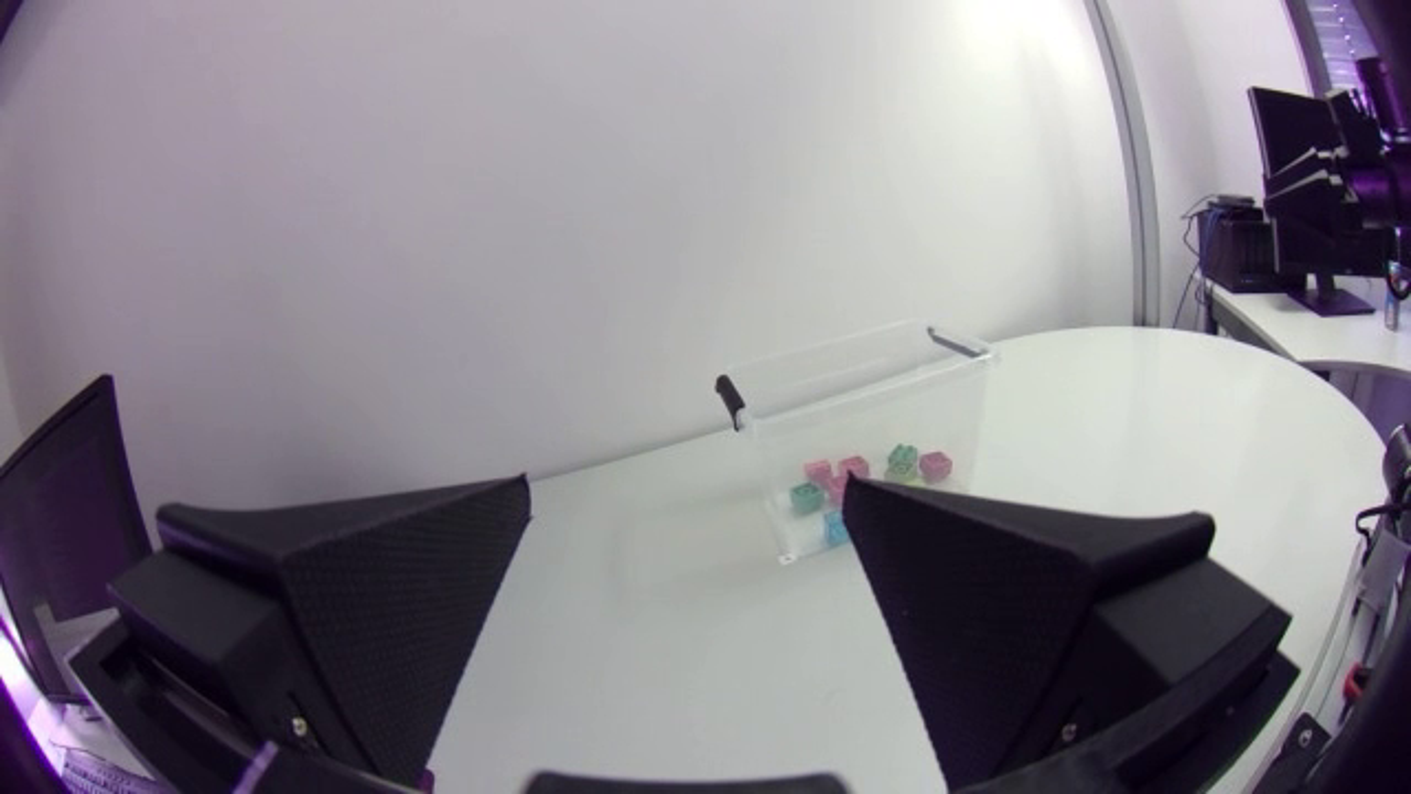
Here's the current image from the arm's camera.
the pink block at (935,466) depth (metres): 0.481
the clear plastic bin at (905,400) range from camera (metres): 0.427
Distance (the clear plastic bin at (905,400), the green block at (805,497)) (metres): 0.135
